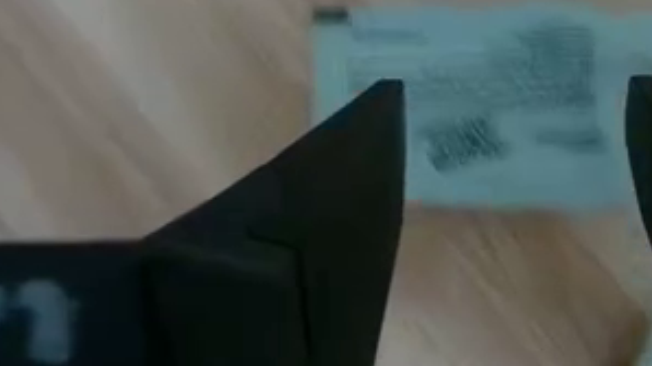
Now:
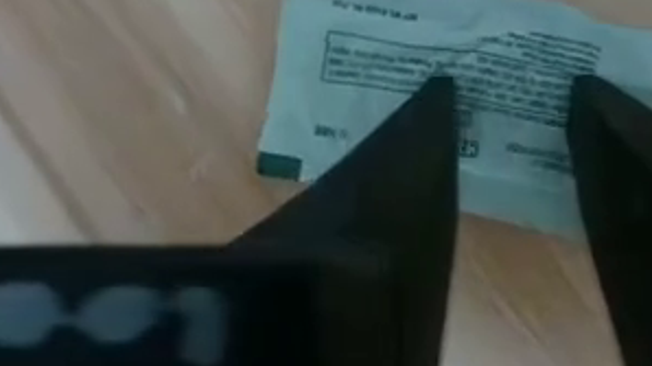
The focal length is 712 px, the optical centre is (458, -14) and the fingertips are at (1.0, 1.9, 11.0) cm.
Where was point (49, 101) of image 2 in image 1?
[6, 173]
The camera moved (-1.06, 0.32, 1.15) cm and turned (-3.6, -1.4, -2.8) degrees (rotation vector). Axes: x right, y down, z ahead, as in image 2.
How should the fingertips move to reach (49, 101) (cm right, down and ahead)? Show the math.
Same point in image 1: (6, 173)
Lens distortion: small, but the parallax is too slight for a reliable depth
Estimated depth ~ 11.7 cm
Right of the camera = (x - centre x) * depth / focal length = (49 - 458) * 11.7 / 712 = -6.7 cm
Down from the camera = (y - centre y) * depth / focal length = (101 - (-14)) * 11.7 / 712 = 1.9 cm
Offset = (right, down, depth) - fingertips = (-6.7, 1.9, 11.7) - (1.0, 1.9, 11.0) = (-7.7, 0.0, 0.7) cm
If I closed now, would that point be between the fingertips? no
